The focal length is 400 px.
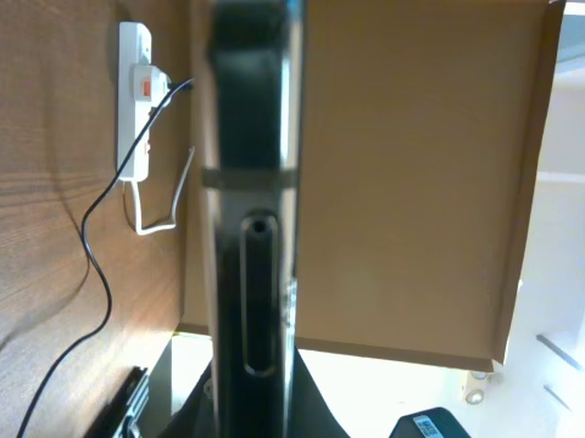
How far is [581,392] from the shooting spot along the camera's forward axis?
272.4 cm

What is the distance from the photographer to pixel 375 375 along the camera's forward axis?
2.69 m

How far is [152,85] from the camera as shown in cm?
48.9

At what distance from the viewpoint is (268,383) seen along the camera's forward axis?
61 millimetres

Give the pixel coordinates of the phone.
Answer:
[252,184]

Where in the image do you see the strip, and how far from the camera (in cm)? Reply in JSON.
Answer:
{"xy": [134, 97], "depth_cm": 49.8}

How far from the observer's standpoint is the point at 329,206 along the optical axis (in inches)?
35.87

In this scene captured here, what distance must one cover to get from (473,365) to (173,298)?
0.73 m

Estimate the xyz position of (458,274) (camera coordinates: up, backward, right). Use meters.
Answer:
(-0.129, -0.945, 0.384)

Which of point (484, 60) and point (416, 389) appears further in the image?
point (416, 389)

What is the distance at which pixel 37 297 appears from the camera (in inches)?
13.88

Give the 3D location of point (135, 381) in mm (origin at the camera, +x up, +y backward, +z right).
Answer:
(-268, -633, -259)

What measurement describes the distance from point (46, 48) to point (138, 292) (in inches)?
15.74

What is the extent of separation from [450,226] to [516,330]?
2.20m

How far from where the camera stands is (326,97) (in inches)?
34.37

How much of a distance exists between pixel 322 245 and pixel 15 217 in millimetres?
686

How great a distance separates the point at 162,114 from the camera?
68.9cm

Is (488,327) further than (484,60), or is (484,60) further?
(488,327)
